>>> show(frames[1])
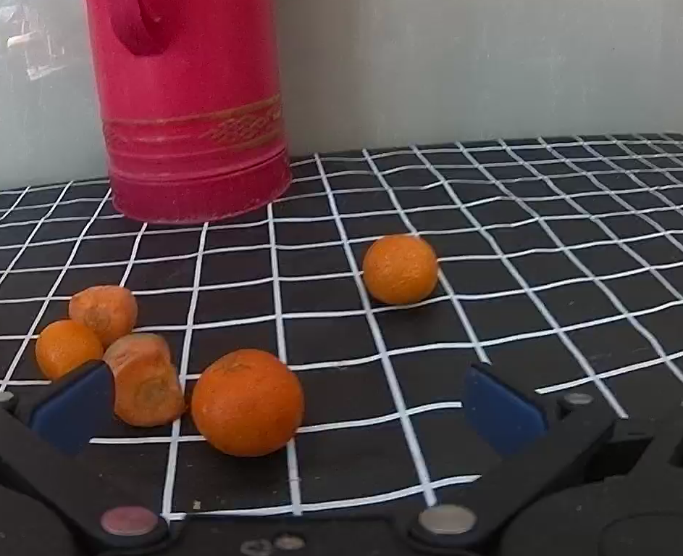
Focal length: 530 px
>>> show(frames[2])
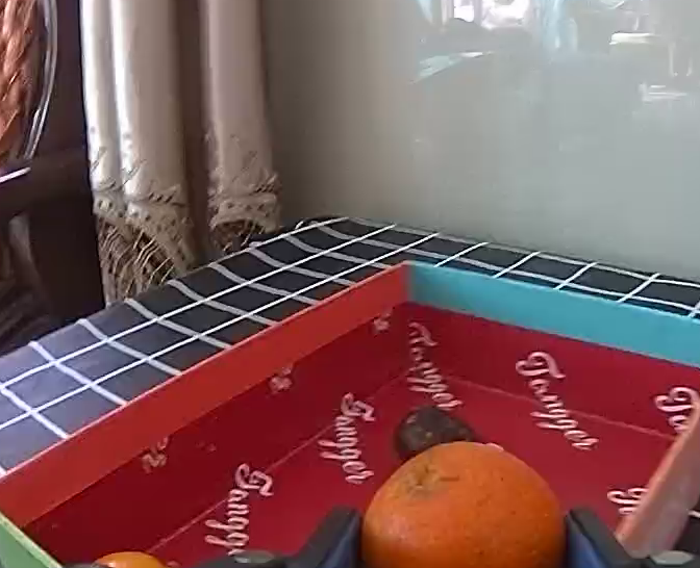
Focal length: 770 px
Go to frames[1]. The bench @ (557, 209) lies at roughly 373 mm from the camera.
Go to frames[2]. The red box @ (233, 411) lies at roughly 295 mm from the camera.
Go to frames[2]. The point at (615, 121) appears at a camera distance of 520 mm.
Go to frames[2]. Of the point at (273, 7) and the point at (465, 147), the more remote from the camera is the point at (273, 7).
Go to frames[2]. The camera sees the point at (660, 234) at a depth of 517 mm.
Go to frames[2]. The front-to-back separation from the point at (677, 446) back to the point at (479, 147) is 398 mm.
